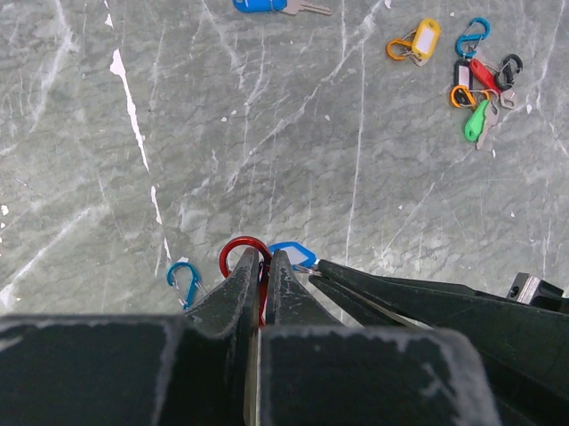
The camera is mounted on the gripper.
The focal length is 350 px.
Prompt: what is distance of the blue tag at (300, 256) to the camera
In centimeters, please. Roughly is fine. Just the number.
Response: 19

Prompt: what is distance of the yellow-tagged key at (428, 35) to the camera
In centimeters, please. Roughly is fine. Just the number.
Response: 34

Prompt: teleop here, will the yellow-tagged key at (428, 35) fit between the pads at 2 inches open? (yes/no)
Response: Yes.

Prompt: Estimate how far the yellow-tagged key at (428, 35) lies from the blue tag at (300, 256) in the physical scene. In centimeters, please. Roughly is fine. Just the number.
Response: 28

